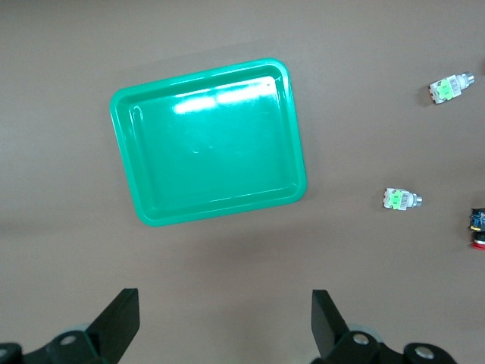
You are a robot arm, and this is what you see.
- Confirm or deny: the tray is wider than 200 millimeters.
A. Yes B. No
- A.
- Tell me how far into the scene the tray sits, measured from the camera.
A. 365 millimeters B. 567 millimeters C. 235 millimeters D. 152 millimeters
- B.
